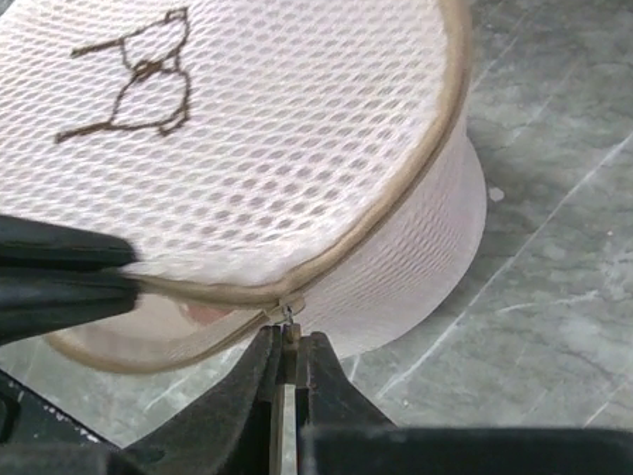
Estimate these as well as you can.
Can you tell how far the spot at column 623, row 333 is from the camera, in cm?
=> I'd estimate 27.3 centimeters.
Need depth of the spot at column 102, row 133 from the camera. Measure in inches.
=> Maybe 6.4 inches.
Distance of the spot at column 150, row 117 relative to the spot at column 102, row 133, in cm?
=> They're about 1.3 centimeters apart.
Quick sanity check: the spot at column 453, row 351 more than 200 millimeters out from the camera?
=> Yes
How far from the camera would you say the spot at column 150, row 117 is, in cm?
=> Depth: 16.4 centimeters.
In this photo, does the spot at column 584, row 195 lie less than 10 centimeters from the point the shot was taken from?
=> No
